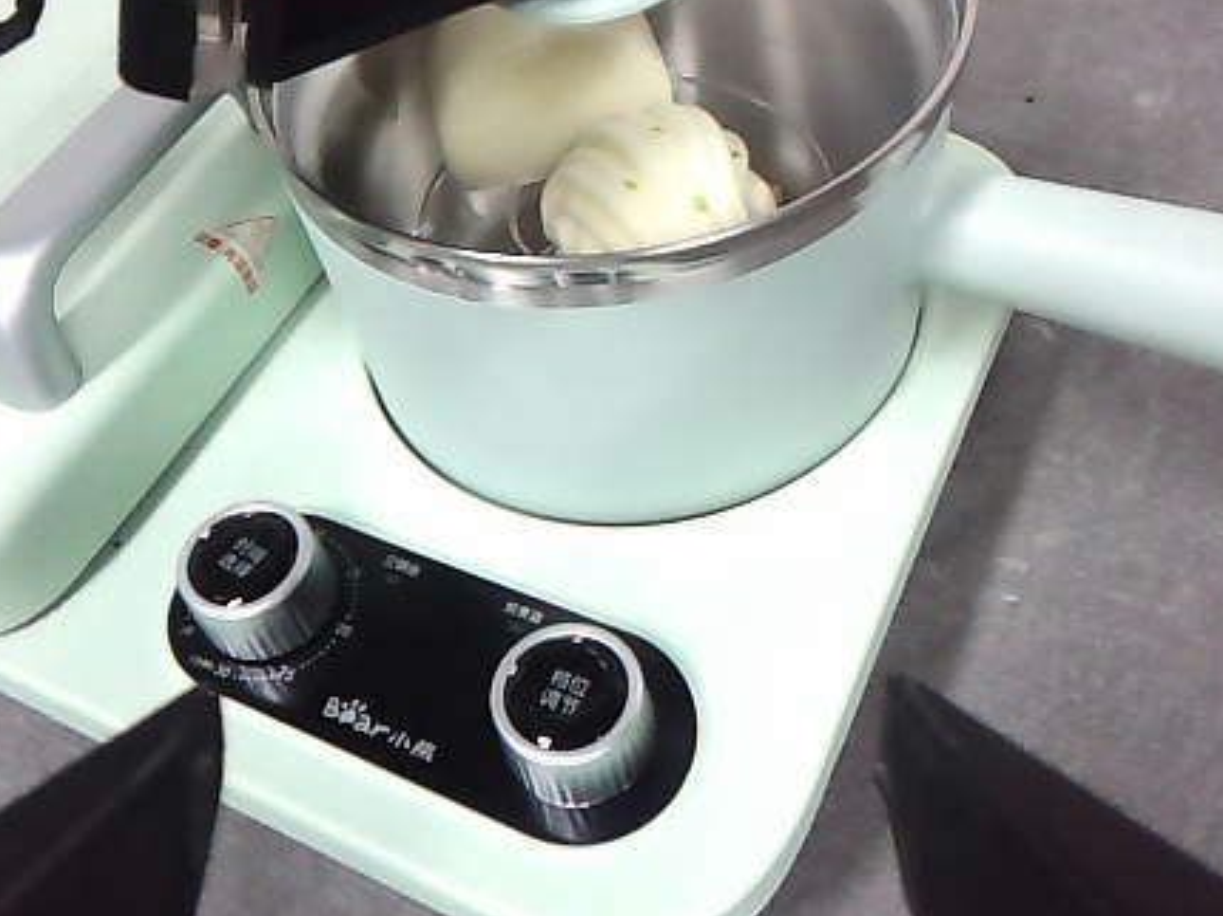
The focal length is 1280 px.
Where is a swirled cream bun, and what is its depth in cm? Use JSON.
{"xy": [661, 183], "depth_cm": 29.2}
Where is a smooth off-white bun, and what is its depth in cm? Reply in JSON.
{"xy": [510, 98], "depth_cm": 32.3}
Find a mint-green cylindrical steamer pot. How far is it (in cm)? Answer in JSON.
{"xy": [638, 351], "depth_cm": 26.2}
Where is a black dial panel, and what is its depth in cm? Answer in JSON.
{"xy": [439, 689], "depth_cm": 29.3}
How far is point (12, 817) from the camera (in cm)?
9.4
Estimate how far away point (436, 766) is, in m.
0.281
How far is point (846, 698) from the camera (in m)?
0.279
